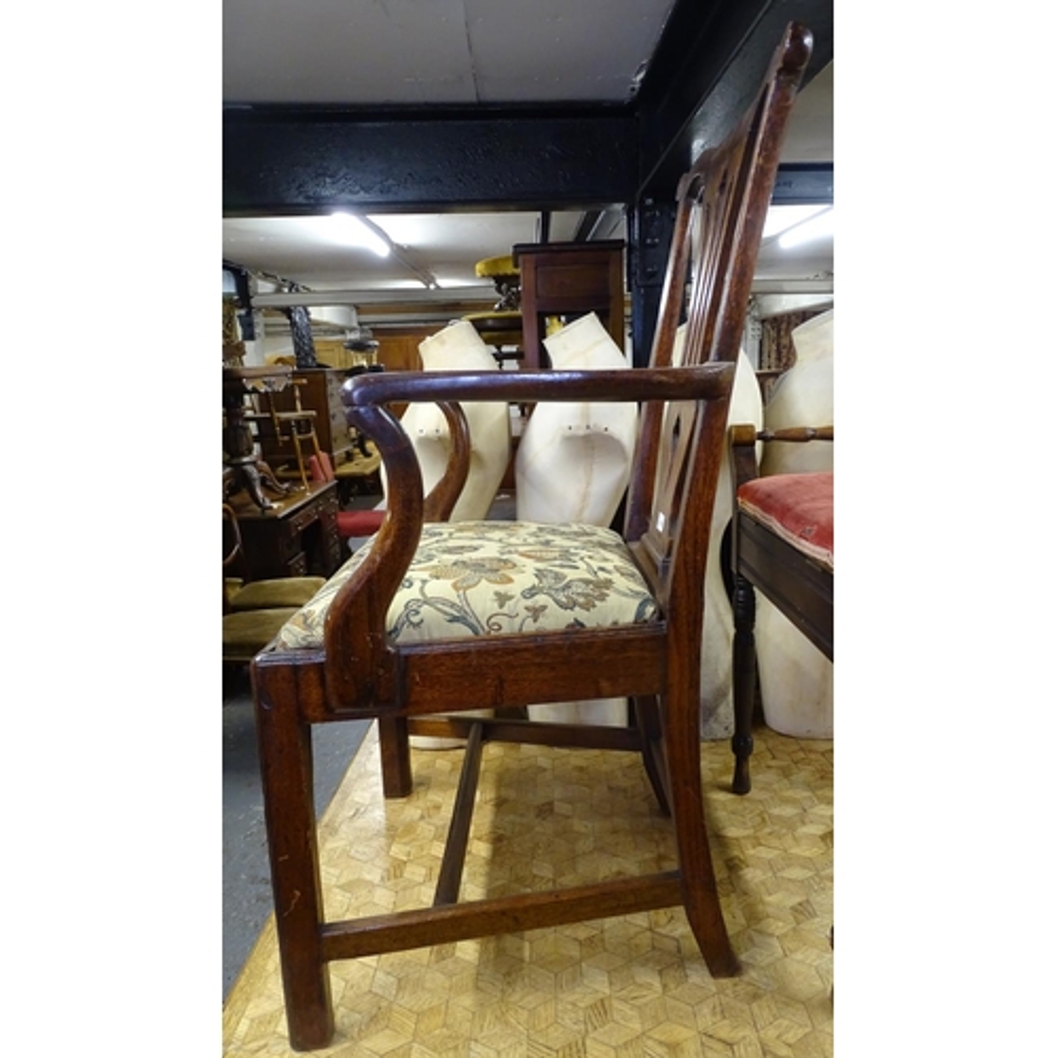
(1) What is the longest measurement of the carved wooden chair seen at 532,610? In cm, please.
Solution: 118.0 centimetres
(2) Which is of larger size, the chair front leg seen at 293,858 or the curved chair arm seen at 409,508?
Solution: the curved chair arm
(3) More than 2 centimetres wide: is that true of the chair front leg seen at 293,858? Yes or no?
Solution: yes
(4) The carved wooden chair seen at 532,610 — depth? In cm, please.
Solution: 92.0 centimetres
